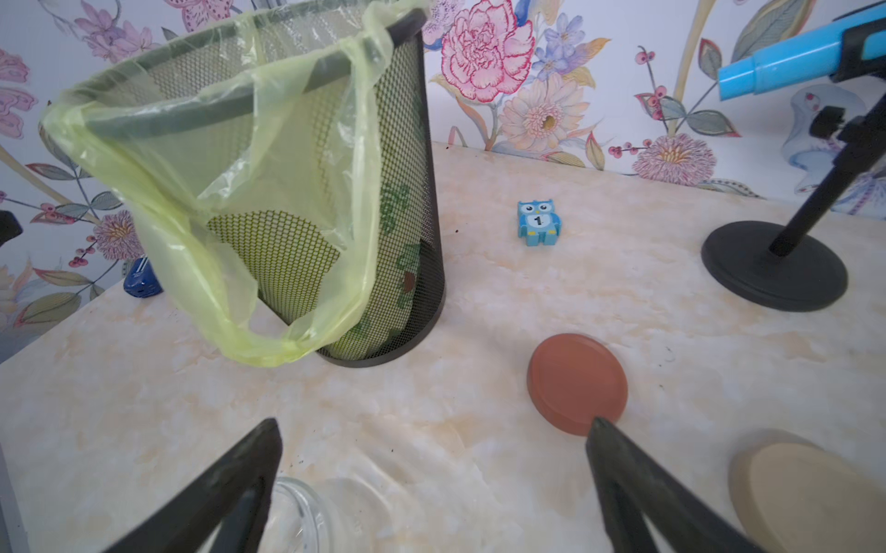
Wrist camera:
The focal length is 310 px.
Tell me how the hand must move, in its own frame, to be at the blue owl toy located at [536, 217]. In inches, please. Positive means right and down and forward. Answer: (5.4, 1.8, 13.4)
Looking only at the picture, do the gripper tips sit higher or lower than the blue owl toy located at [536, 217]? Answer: lower
